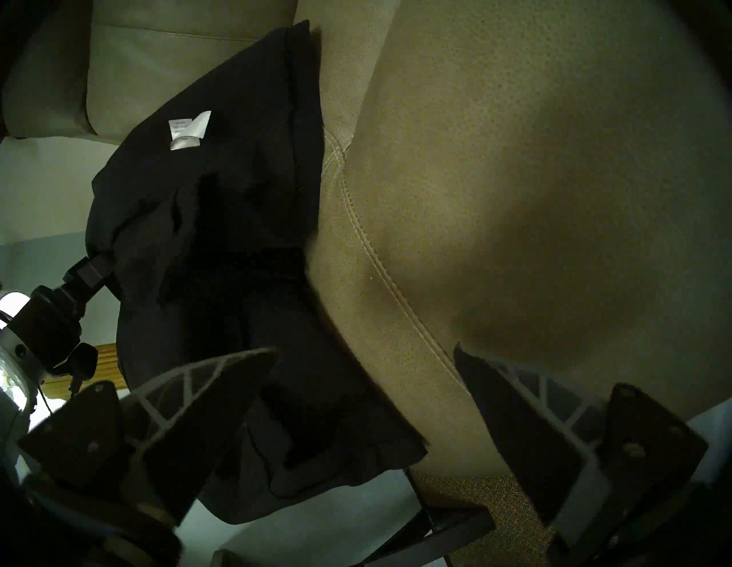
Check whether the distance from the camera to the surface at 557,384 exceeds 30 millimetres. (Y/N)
Y

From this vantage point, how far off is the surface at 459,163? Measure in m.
0.105 metres

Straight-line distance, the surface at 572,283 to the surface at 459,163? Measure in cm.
6.0 centimetres

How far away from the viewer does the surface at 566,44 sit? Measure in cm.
6.1 centimetres

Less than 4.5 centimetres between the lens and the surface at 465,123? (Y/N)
N

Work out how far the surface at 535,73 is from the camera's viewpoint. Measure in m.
0.072 metres

